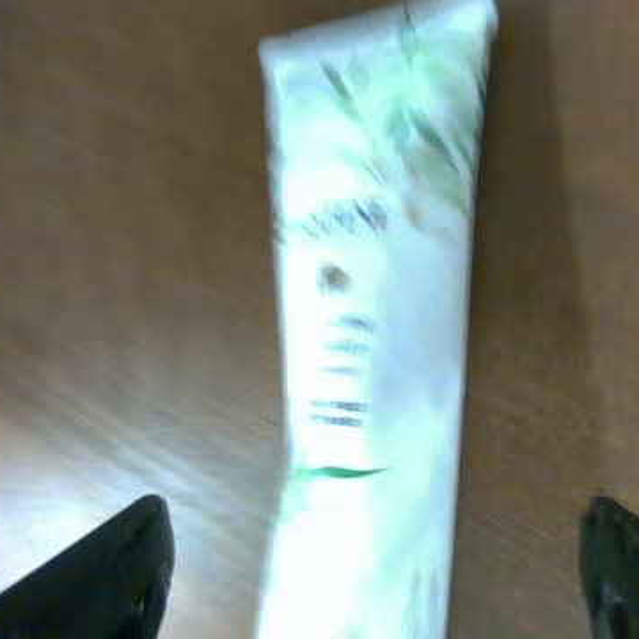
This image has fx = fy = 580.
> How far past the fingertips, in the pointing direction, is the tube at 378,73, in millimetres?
Around 93mm forward.
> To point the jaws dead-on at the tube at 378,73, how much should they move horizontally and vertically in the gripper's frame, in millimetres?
It's 2mm right and 67mm up in the gripper's frame.
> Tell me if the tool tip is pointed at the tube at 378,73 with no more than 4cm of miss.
no
